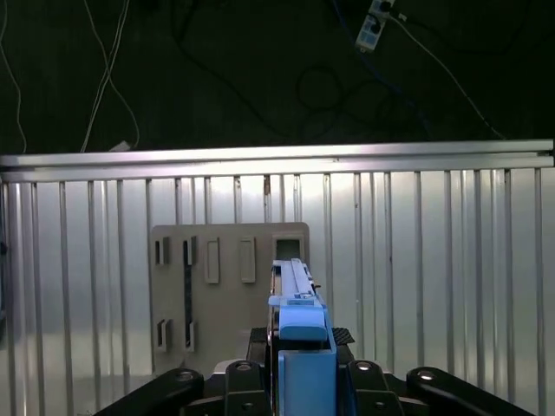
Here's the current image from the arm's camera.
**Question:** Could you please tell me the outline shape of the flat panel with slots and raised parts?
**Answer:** It is roughly rectangular with rounded corners.

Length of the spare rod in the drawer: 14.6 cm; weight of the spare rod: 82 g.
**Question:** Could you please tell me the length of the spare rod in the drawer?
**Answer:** 14.6 cm

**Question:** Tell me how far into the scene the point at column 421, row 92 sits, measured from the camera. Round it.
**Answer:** 4 ft.

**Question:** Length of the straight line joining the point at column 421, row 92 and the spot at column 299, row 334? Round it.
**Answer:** Close to 4 ft.

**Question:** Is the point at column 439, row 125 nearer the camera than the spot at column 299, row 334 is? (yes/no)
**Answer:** no

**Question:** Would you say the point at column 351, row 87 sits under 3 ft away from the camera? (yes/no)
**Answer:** no

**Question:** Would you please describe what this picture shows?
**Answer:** A gripper holds a blue object over a ridged metal surface with a flat grey-beige slotted panel on it, while cables and a power strip lie on the dark floor beyond.

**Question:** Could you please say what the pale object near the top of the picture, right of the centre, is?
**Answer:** It appears to be a power strip with cables attached.

